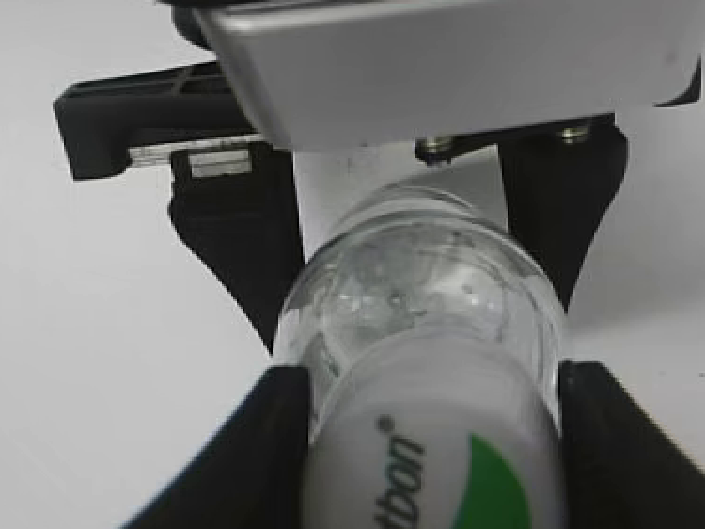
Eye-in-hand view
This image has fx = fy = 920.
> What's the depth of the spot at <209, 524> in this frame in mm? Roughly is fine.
About 83 millimeters.
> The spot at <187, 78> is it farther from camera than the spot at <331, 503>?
Yes.
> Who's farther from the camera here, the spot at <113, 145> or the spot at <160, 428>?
The farther one is the spot at <160, 428>.
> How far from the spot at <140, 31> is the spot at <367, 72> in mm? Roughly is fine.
I get 169 millimeters.
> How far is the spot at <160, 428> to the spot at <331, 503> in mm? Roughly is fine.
They're about 203 millimeters apart.
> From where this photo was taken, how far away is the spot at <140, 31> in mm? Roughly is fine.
I'd say 275 millimeters.
